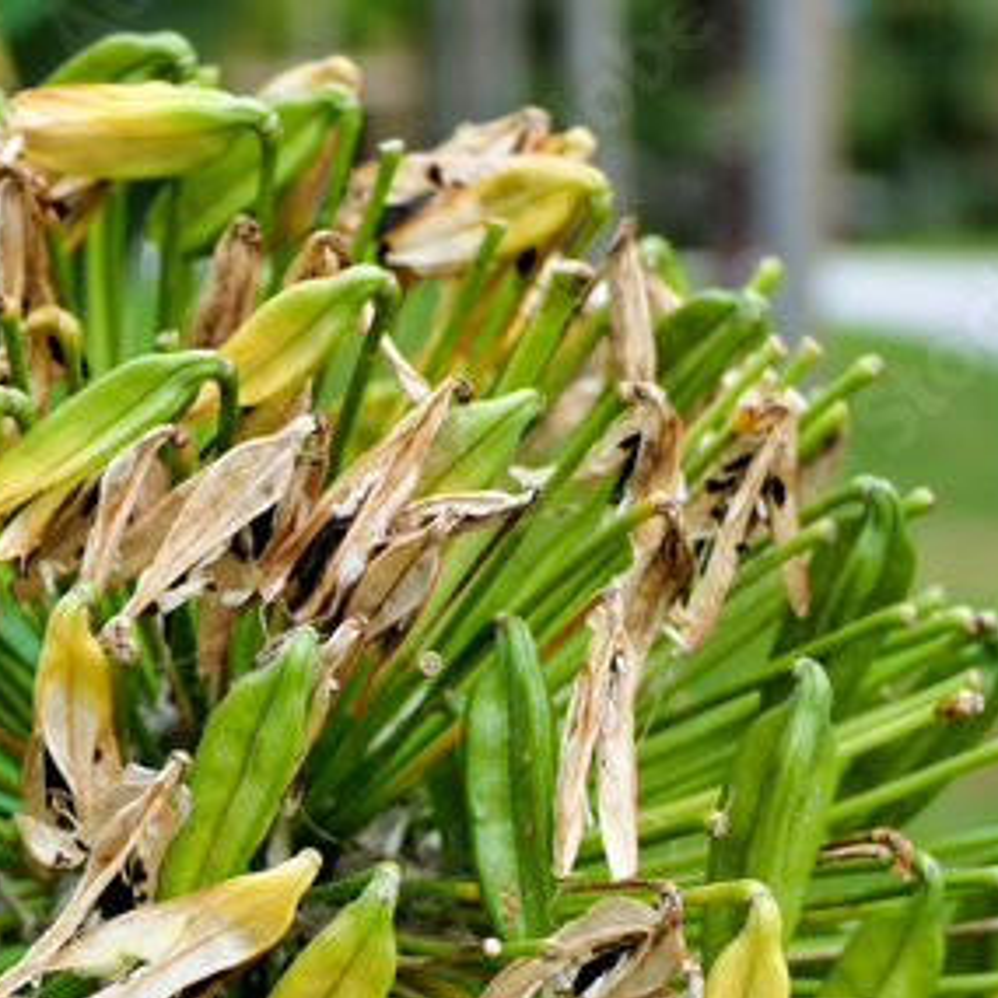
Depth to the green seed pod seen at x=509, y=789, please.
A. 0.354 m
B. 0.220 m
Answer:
A. 0.354 m
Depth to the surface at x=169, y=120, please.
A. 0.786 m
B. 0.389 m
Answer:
B. 0.389 m
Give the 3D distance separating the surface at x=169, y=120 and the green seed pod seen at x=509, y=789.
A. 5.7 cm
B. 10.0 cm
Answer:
B. 10.0 cm
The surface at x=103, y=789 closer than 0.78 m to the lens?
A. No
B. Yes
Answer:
B. Yes
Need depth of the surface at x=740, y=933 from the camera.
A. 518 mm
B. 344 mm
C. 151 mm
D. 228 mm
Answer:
B. 344 mm
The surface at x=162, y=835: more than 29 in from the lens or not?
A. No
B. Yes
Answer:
A. No
